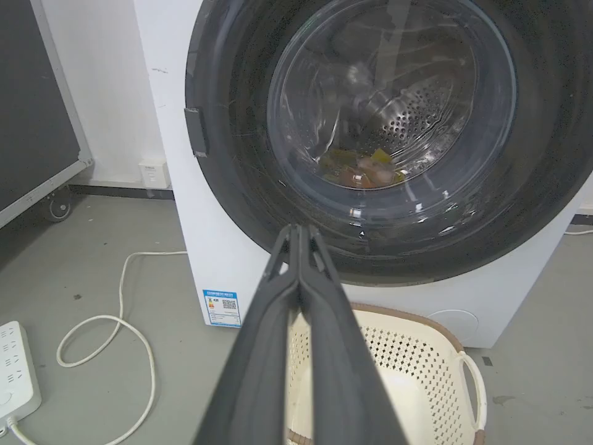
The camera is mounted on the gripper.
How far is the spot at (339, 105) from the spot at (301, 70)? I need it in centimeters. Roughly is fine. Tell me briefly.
The straight-line distance between the spot at (339, 105) and the spot at (301, 70) is 7 centimeters.
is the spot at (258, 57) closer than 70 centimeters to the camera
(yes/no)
yes
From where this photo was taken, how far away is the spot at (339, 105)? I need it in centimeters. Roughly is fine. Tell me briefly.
The distance from the camera to the spot at (339, 105) is 42 centimeters.
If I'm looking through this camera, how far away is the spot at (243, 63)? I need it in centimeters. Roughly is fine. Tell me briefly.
In this image, the depth of the spot at (243, 63) is roughly 35 centimeters.
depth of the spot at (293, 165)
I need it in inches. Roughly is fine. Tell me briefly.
From where the picture was taken, the spot at (293, 165) is about 18 inches away.
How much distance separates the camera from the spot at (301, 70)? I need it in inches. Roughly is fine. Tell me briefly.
Looking through the camera, the spot at (301, 70) is about 15 inches away.
